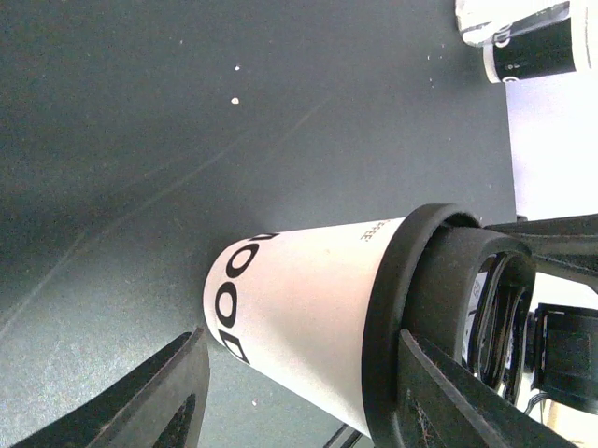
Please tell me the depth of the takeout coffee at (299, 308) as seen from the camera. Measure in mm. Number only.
122
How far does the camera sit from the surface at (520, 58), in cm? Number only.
43.9
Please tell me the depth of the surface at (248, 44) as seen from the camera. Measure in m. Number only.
0.196
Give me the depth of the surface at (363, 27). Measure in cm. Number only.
27.4
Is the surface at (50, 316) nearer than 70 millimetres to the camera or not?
No
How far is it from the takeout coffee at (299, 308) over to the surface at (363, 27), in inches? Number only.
9.4
